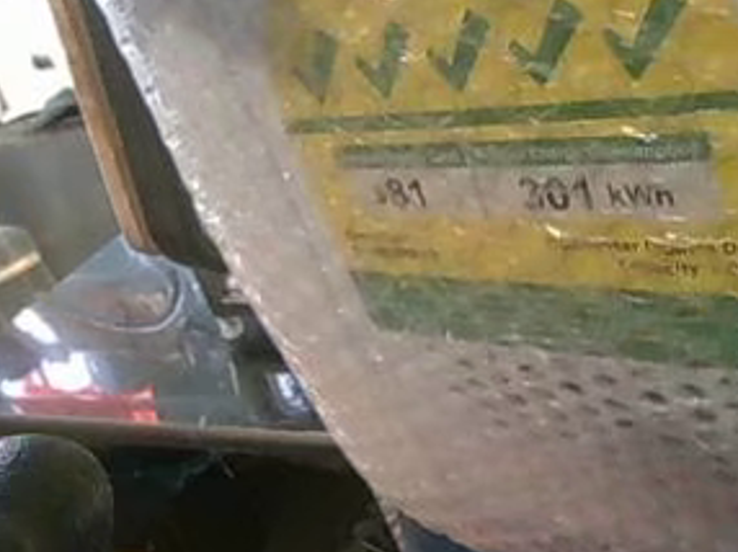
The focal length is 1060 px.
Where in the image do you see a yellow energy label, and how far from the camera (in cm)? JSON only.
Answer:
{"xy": [543, 114], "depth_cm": 13.8}

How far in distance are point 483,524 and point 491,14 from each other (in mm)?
126

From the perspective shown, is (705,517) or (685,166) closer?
(685,166)

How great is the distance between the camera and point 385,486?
24.6 centimetres

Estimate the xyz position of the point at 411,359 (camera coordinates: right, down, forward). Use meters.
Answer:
(0.008, 0.016, 0.198)

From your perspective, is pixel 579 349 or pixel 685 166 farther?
pixel 579 349

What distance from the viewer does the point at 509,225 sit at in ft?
0.51

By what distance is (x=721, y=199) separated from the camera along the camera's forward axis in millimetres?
131

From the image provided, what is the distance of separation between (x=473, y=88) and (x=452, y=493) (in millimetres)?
109

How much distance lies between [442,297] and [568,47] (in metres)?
0.06

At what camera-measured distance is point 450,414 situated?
20.3 cm

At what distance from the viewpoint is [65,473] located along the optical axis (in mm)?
89

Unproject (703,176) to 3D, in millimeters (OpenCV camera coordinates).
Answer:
(41, -12, 130)

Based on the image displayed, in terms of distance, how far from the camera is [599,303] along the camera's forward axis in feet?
0.51

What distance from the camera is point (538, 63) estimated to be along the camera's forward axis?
133 millimetres

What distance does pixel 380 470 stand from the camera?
0.24 meters
